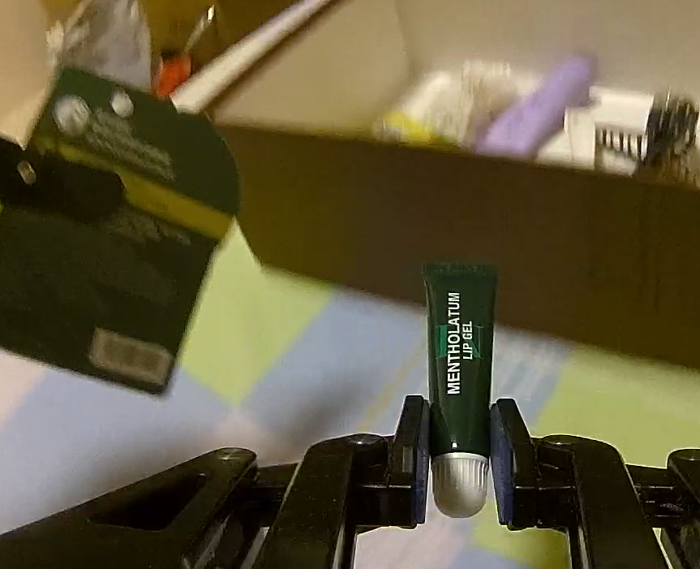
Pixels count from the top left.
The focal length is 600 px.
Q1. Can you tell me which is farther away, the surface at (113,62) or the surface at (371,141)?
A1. surface at (113,62)

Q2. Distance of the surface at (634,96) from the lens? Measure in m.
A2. 0.426

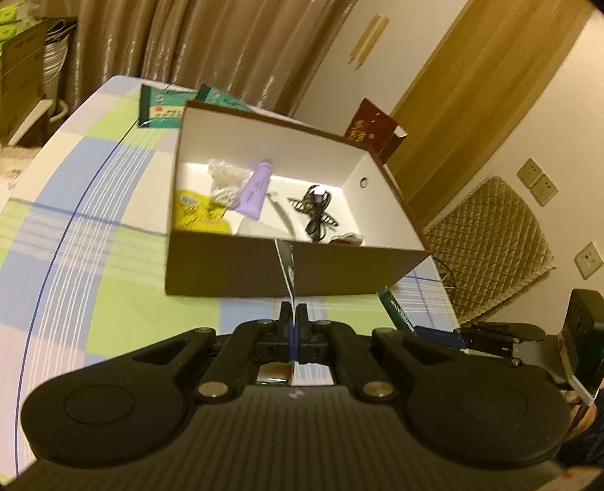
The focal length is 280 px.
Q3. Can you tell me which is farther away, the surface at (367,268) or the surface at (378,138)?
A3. surface at (378,138)

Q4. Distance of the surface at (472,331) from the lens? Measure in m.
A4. 0.237

